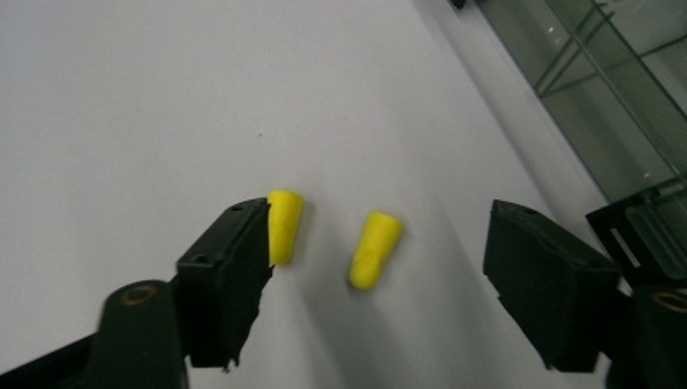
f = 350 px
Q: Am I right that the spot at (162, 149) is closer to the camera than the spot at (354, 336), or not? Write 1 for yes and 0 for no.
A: 0
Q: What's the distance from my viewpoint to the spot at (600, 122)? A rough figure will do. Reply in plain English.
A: It's about 4 in away.
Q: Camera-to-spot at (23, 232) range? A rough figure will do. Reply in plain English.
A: Roughly 5 in.
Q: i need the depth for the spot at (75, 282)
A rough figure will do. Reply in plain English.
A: 5 in, roughly.
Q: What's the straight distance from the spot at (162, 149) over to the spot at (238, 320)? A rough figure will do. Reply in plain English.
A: Roughly 4 in.
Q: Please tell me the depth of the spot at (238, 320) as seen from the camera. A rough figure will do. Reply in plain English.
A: Maybe 3 in.
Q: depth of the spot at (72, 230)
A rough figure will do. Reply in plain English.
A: Looks like 5 in.
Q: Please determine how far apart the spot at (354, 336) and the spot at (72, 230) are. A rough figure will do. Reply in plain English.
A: I get 5 in.
